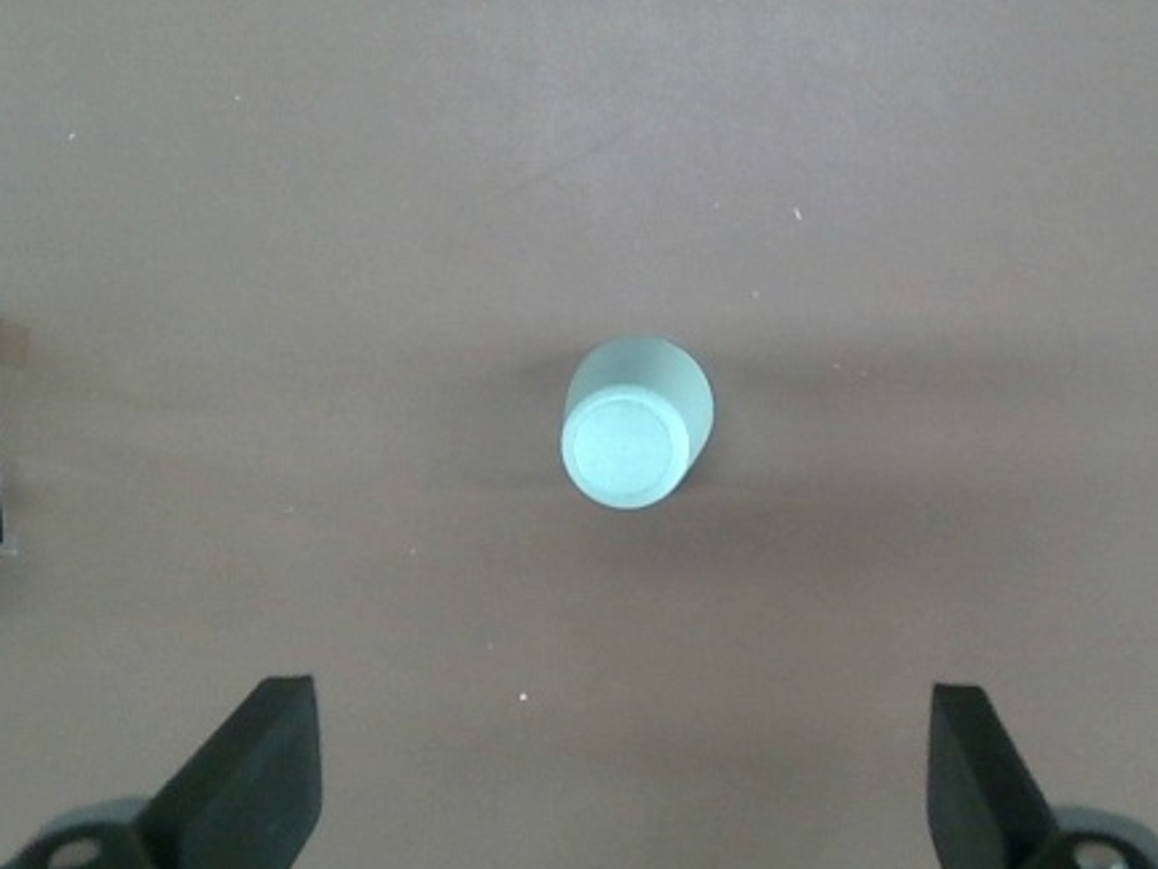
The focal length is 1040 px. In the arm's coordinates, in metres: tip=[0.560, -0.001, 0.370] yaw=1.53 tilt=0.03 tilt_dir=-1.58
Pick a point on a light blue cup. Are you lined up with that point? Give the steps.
Light blue cup: pixel (639, 400)
Spot straight below the gripper: (697, 364)
Gap right in the image ≈ -0.023 m
Gap up in the image ≈ -0.003 m
Image right, in the arm's axes = (cos(yaw), sin(yaw)) = (cos(1.53), sin(1.53)) = (0.041, 0.999)
Image up, in the arm's axes = (-sin(yaw), cos(yaw)) = (-0.999, 0.041)
Move = gap right * image right + gap up * image up = -0.023 * (0.041, 0.999) + (-0.003) * (-0.999, 0.041) = (0.002, -0.023) m
Target = tip + move = (0.560, -0.001) + (0.002, -0.023) = (0.562, -0.024) m
Length of the move = sqrt(0.002^2 + (-0.023)^2) = 0.023 m
Lined up (within 0.02 m)? 0.023 >= 0.02, so no
